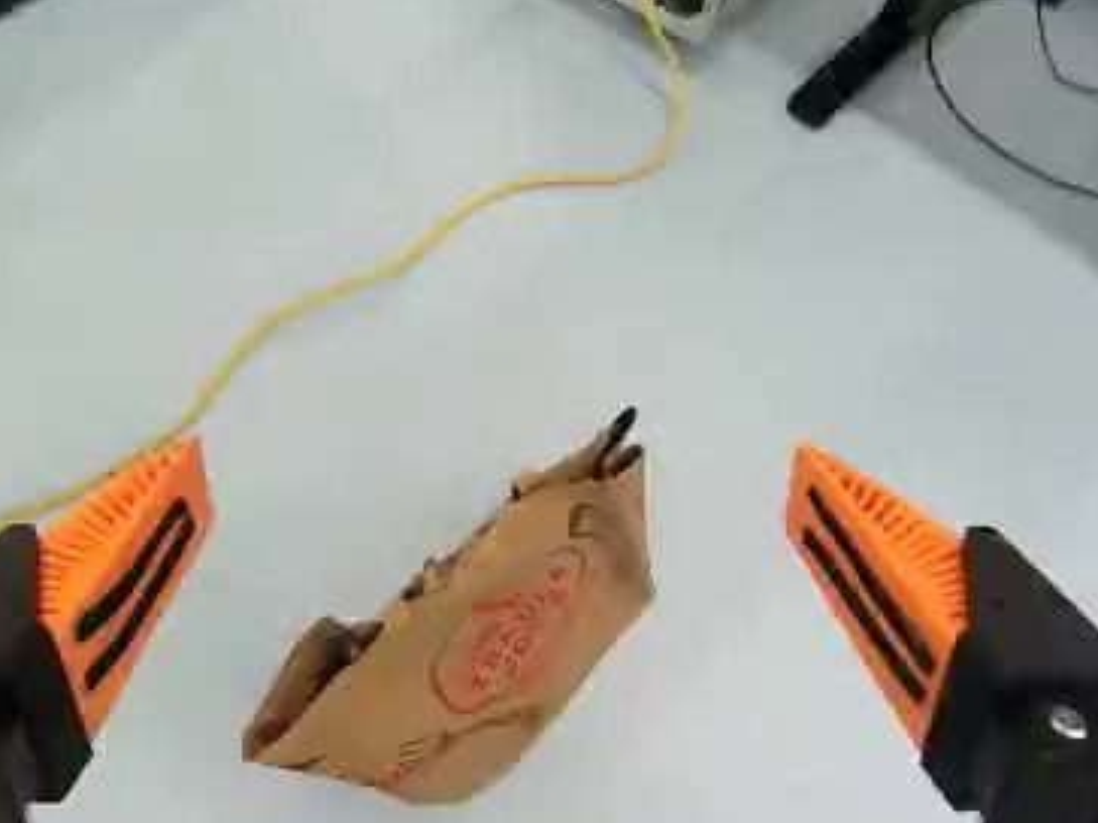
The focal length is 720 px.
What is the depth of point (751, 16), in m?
1.204
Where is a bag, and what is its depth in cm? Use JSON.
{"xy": [503, 649], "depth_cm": 65.1}
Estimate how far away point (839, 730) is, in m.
0.758
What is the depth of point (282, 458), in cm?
89.7
